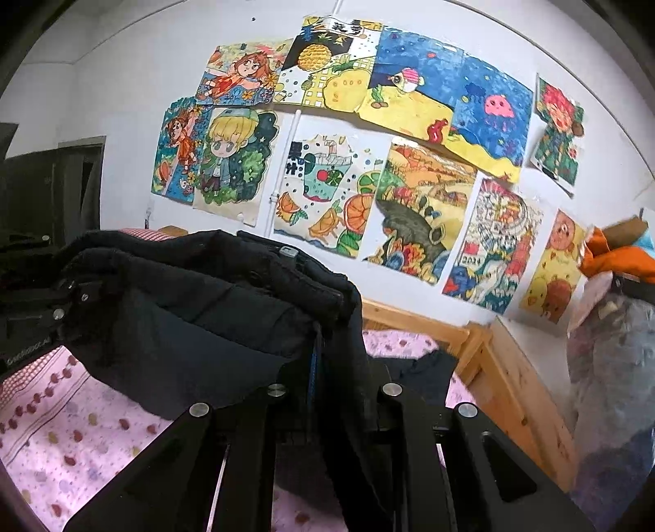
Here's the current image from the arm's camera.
> How much distance separates the camera from the spot at 482,160?
~53.7 centimeters
> I'd like to know which is nearer the camera: the spot at 448,295 or the spot at 509,446.
the spot at 509,446
> which is nearer, the spot at 421,373 or the spot at 480,337
the spot at 421,373
> Need depth of the spot at 502,238 from the camera.
~60.7 centimeters
